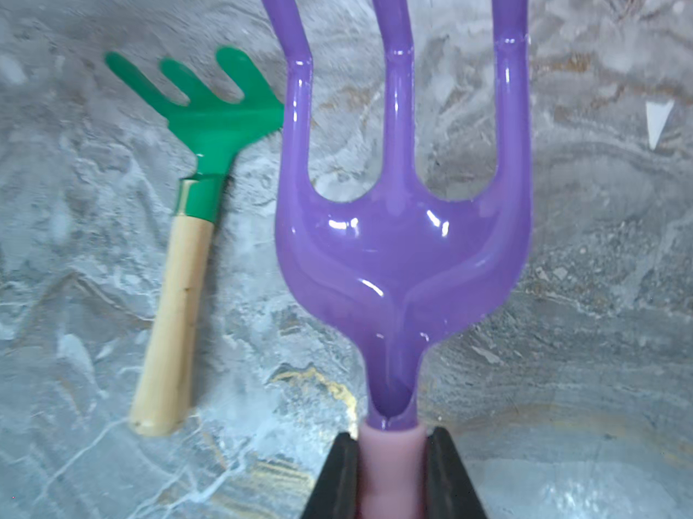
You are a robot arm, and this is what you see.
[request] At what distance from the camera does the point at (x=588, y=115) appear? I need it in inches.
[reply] ~5.6 inches
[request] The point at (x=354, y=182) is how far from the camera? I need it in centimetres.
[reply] ~17.7 centimetres
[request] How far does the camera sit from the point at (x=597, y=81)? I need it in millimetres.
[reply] ~143 millimetres
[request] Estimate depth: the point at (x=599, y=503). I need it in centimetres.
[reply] ~12.8 centimetres
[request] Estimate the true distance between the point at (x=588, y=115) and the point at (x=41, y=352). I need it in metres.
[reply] ~0.306 metres
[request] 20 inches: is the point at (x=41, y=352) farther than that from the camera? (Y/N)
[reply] N
